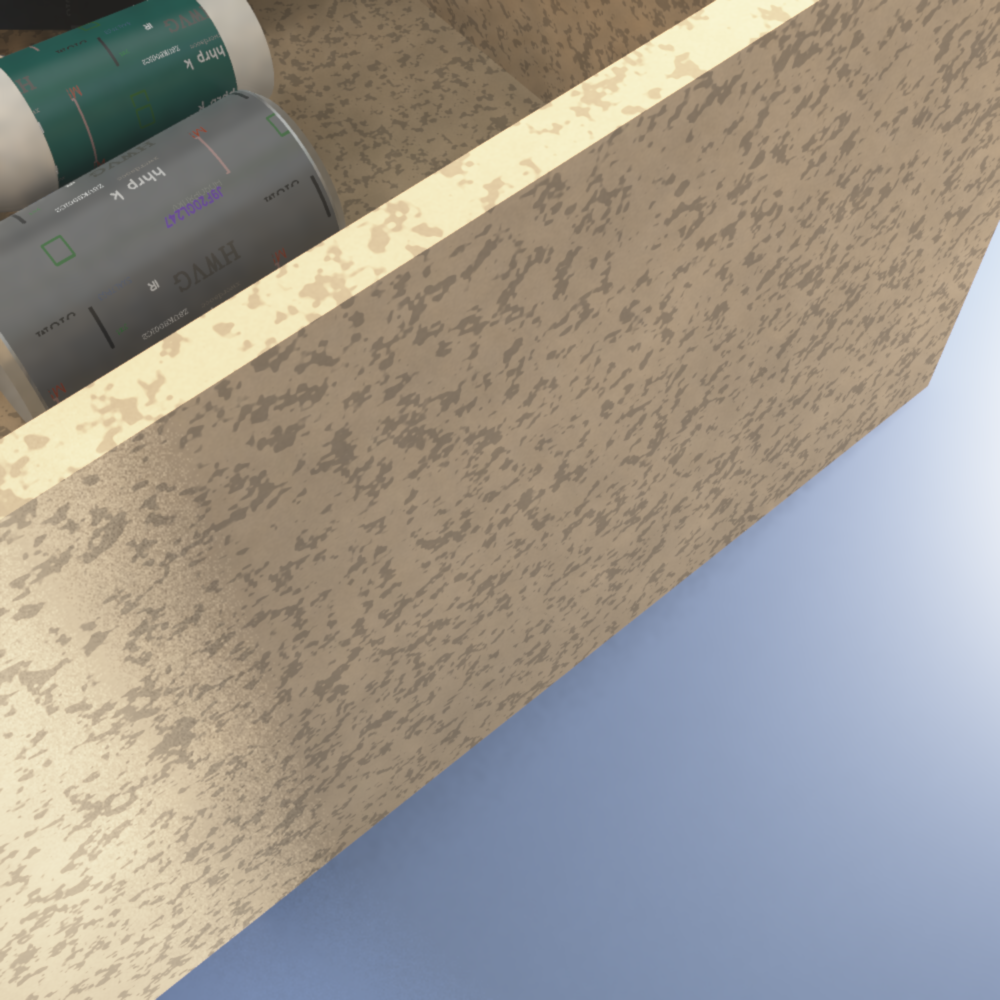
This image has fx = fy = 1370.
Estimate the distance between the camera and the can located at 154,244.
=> 42.6 centimetres
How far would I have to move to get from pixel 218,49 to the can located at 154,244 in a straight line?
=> 8.3 centimetres
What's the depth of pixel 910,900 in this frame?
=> 38.1 centimetres
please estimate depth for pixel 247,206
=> 43.7 centimetres
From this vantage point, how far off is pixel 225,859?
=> 33.5 centimetres
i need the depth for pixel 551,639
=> 38.7 centimetres
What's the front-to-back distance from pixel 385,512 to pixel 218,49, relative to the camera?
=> 19.5 centimetres
